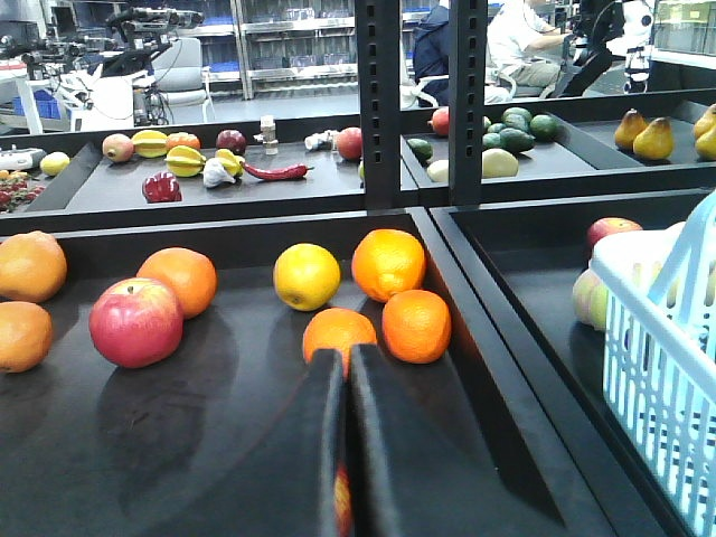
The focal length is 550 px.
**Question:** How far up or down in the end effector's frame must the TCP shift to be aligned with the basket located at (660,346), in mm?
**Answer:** 117 mm down

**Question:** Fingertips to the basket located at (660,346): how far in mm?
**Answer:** 308 mm

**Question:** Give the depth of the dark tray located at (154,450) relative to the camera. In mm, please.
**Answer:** 486 mm

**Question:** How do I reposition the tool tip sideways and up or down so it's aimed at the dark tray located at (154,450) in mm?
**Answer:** 161 mm to the left / 274 mm down

